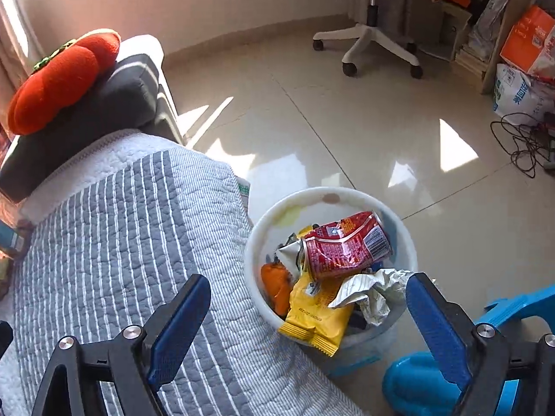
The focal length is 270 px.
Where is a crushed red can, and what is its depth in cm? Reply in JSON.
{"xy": [339, 248], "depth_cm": 24.6}
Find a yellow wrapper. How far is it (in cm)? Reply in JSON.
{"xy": [318, 324], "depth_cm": 22.6}
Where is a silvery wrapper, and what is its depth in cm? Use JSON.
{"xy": [370, 291], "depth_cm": 22.2}
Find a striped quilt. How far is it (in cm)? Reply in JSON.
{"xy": [124, 238], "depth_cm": 33.6}
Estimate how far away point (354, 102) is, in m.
0.938
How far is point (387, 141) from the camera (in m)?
0.819
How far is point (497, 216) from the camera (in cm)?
64.3
